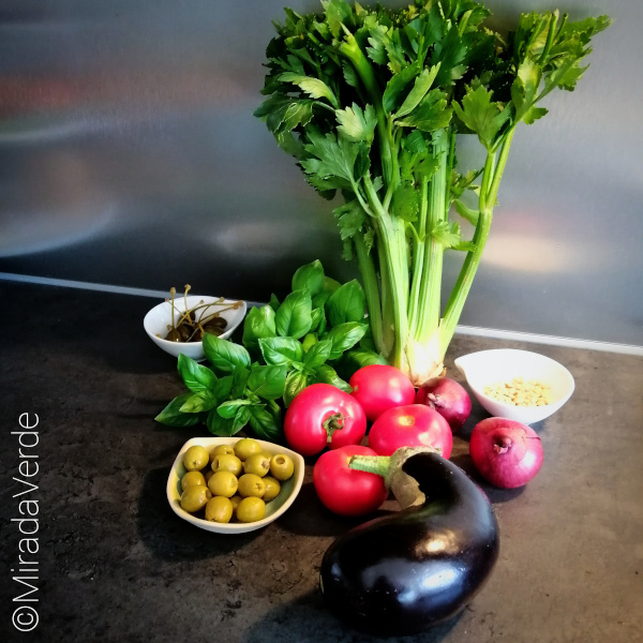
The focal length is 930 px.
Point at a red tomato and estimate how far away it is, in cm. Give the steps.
Location: (410, 430)
Edges: (369, 432), (450, 430)
Size in pixels = sqrt((450 - 369)**2 + (432 - 430)**2) = 81 px
Real size ~ 7.2 cm
Depth = focal length * real size / size in pixels = 930 * 7.2 / 81 = 82.7 cm
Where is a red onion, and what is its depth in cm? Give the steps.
Location: (506, 452)
Edges: (474, 428), (535, 474)
Size in pixels = sqrt((535 - 474)**2 + (474 - 428)**2) = 76 px
Real size ~ 6.7 cm
Depth = focal length * real size / size in pixels = 930 * 6.7 / 76 = 82.0 cm
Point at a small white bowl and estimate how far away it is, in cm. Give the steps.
Location: (270, 506)
Edges: (167, 488), (300, 487)
Size in pixels = sqrt((300 - 167)**2 + (488 - 487)**2) = 133 px
Real size ~ 11.4 cm
Depth = focal length * real size / size in pixels = 930 * 11.4 / 133 = 79.7 cm
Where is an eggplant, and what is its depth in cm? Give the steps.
Location: (414, 556)
Edges: (345, 621), (482, 492)
Size in pixels = sqrt((482 - 345)**2 + (621 - 492)**2) = 188 px
Real size ~ 14.0 cm
Depth = focal length * real size / size in pixels = 930 * 14.0 / 188 = 69.3 cm
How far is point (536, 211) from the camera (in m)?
1.000
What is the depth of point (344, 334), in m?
0.918
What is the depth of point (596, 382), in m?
0.985
